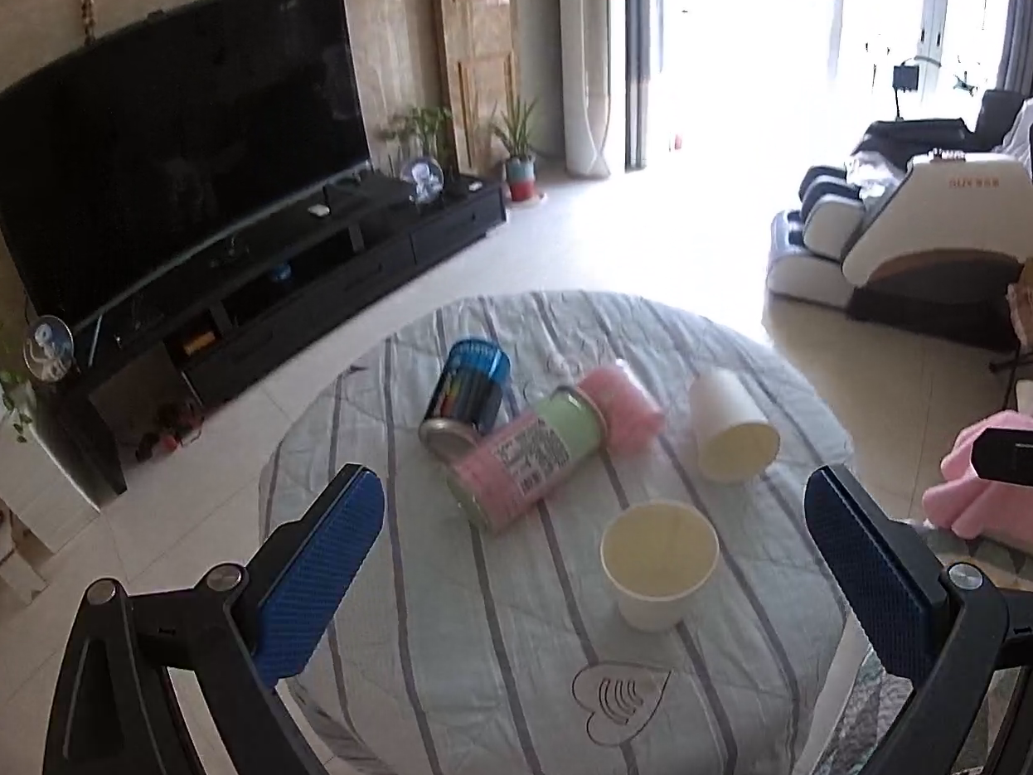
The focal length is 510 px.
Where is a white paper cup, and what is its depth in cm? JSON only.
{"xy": [659, 551], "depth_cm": 29.8}
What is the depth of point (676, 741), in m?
0.25
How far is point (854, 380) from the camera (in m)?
1.53
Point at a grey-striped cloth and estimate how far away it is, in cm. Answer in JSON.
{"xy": [479, 667], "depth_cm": 29.5}
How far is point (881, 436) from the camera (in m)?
1.33
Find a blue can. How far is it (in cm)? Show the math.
Location: (461, 409)
Endpoints: (435, 387), (498, 413)
Size in the image = sqrt((498 - 435)^2 + (413 - 387)^2) = 68 px
Real size ≈ 6.2 cm
Distance from the camera = focal length * real size / size in the image = 510 * 6.2 / 68 = 46.5 cm
